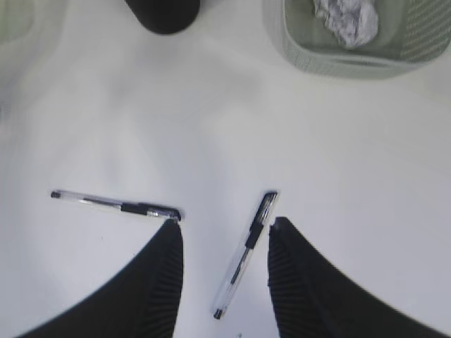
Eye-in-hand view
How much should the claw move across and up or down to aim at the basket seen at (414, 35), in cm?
right by 20.8, up by 3.6
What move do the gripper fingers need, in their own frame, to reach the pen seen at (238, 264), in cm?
right by 1.9, down by 19.3, forward by 19.6
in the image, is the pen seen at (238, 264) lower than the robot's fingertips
yes
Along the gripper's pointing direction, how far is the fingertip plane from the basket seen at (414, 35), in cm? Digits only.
28.5
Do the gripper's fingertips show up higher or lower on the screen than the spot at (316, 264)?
higher
